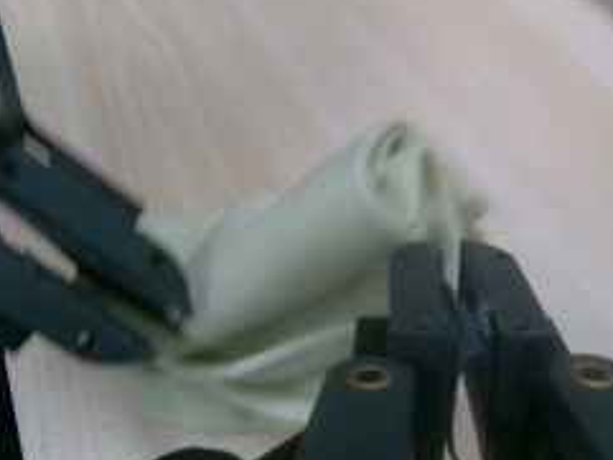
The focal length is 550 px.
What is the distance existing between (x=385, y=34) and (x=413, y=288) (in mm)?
144

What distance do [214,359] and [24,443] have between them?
64 millimetres

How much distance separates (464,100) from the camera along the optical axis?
172 millimetres

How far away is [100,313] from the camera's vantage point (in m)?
0.10

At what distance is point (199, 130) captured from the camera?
196mm

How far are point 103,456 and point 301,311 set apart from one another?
74 millimetres

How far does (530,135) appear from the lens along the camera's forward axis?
0.518ft

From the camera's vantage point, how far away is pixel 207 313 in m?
0.12

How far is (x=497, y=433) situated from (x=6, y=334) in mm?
82

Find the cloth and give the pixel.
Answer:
[303, 250]

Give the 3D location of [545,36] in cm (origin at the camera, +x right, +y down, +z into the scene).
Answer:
(8.0, -6.5, 17.7)

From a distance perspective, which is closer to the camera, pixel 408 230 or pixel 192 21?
pixel 408 230

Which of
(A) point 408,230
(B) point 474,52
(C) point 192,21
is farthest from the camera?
(C) point 192,21

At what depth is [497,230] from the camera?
0.476ft

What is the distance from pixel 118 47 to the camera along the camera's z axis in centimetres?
23.2

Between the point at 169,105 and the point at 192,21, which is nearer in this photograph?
the point at 169,105

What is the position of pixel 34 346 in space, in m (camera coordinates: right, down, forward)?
(-0.074, 0.033, 0.166)

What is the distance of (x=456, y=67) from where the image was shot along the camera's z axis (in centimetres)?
18.0
